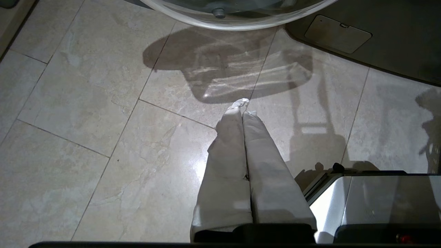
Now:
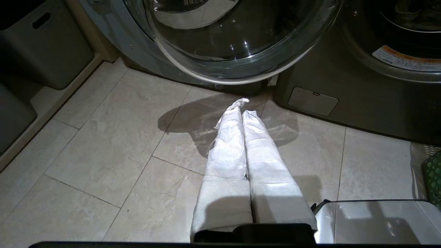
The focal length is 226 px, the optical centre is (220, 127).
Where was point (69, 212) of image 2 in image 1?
[55, 160]
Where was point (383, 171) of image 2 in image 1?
[400, 122]
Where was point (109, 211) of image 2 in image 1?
[98, 160]
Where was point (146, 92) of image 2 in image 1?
[125, 14]
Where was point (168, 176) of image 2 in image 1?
[159, 124]
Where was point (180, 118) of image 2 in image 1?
[169, 51]
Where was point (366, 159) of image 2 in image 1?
[385, 108]
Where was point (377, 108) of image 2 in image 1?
[419, 48]
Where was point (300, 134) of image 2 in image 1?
[314, 75]
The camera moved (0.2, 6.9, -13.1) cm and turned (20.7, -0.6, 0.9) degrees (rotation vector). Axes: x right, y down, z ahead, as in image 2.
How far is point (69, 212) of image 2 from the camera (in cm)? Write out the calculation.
Match in image 1: (55, 160)
Lens distortion: small
Without the rotation = (55, 160) rotated by (-20.7, 0.6, -0.9) degrees = (38, 255)
Parallax in y = 255 - 212 = 43 px
Pixels from centre = 255 - 127 = 128 px
Depth = (focal length × move down - pixels from centre × move ahead) / parallax = (226 × 6.9 - 128 × (-13.1)) / 43 = (1559.4 - (-1676.8)) / 43 = 3236.2 / 43 = 75.3 cm
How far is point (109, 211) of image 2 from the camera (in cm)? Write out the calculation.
Match in image 1: (98, 160)
Lens distortion: small
Without the rotation = (98, 160) rotated by (-20.7, 0.6, -0.9) degrees = (86, 254)
Parallax in y = 254 - 211 = 43 px
Pixels from centre = 254 - 127 = 127 px
Depth = (focal length × move down - pixels from centre × move ahead) / parallax = (226 × 6.9 - 127 × (-13.1)) / 43 = (1559.4 - (-1663.7)) / 43 = 3223.1 / 43 = 75.0 cm
